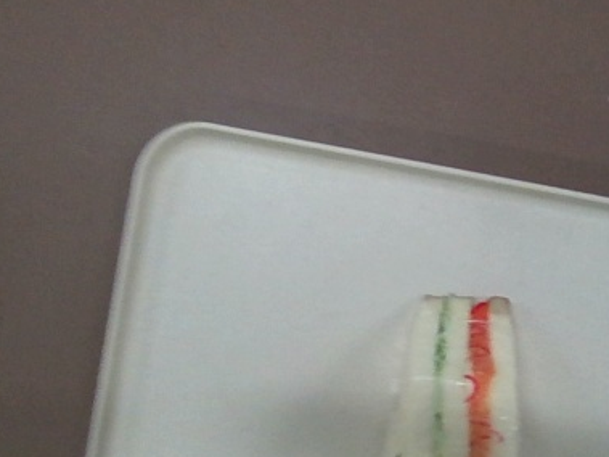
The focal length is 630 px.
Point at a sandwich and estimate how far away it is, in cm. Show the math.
Pixel: (453, 425)
Edge pixels: (386, 436), (518, 443)
Size in pixels = sqrt((518 - 386)**2 + (443 - 436)**2) = 132 px
Actual size ~ 6.4 cm
Depth = focal length * actual size / size in pixels = 630 * 6.4 / 132 = 30.5 cm
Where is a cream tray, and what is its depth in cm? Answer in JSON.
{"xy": [270, 329], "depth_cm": 33.9}
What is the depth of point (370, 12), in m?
0.336
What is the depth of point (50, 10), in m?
0.338
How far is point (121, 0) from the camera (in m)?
0.337
